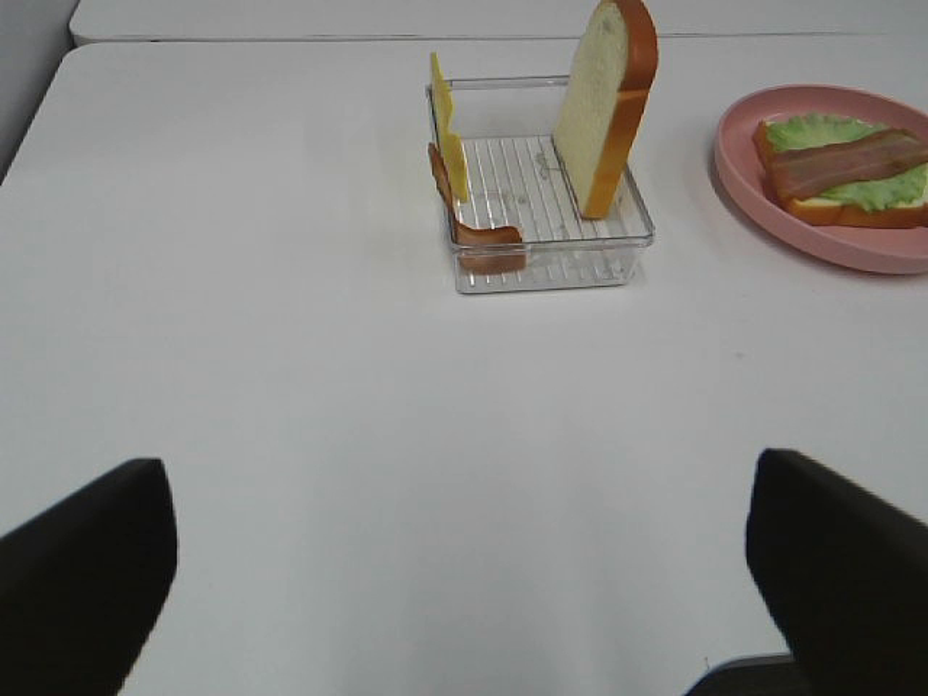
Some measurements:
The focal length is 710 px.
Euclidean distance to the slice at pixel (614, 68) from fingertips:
0.41 meters
